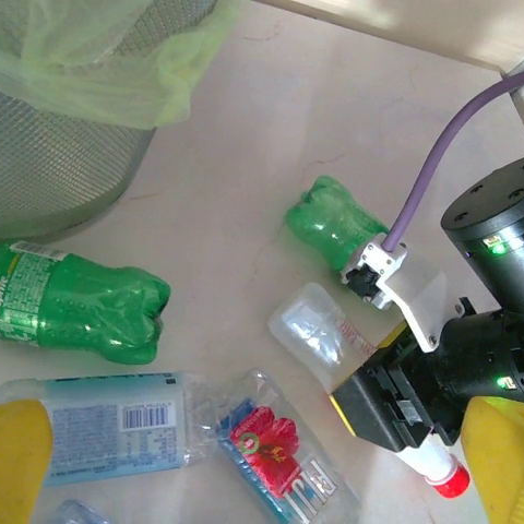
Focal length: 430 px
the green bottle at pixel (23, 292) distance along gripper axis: 0.139 metres.
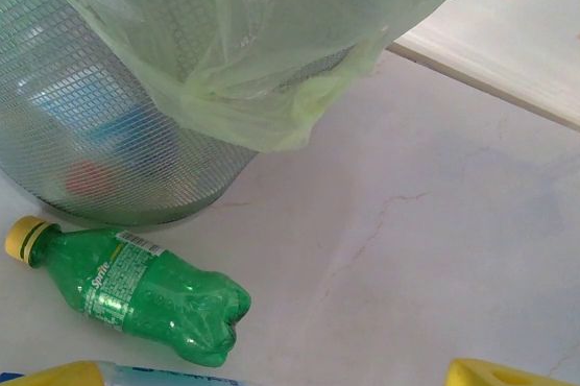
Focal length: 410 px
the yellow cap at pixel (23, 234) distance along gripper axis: 0.163 metres.
